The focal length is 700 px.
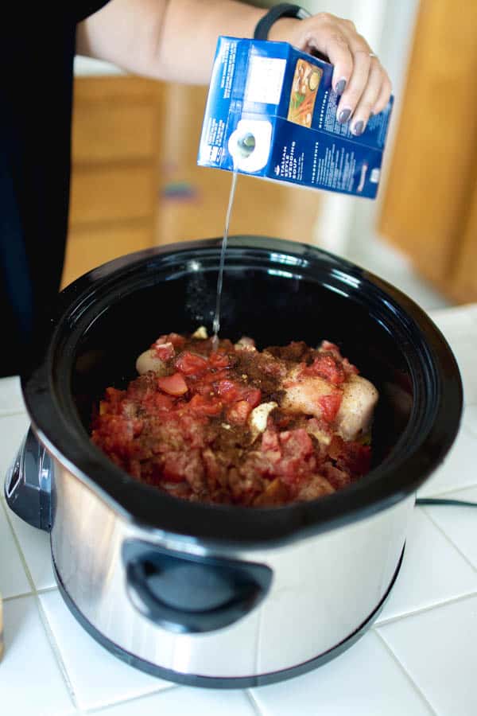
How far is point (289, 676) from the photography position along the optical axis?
689mm

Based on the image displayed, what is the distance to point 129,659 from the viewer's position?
0.68 m

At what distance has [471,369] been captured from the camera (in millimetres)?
1200

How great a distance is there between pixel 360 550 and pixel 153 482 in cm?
23

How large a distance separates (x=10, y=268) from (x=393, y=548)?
2.73 ft

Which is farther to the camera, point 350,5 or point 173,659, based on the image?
point 350,5

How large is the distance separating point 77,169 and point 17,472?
72.3 inches

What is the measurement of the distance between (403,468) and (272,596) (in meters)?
0.16

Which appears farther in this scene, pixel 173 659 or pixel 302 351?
pixel 302 351

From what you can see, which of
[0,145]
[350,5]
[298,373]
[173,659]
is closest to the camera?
[173,659]

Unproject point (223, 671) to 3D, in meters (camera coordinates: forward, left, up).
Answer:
(0.66, 0.01, -0.30)

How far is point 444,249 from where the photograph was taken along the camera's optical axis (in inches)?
116

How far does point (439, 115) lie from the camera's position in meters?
2.80

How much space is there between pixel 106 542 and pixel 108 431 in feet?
0.59

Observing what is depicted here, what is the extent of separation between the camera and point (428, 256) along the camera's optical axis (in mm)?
3037

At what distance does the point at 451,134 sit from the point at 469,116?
103 millimetres

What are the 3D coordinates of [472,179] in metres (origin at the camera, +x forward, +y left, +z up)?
(2.73, -0.91, 0.70)

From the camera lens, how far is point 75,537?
0.66m

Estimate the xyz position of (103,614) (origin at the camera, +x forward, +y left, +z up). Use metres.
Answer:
(0.67, 0.13, -0.25)

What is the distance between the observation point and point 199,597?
57 centimetres

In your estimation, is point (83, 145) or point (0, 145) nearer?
point (0, 145)

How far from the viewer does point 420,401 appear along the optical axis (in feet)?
2.41

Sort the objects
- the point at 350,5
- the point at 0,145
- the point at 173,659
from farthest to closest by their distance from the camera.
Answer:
the point at 350,5 → the point at 0,145 → the point at 173,659
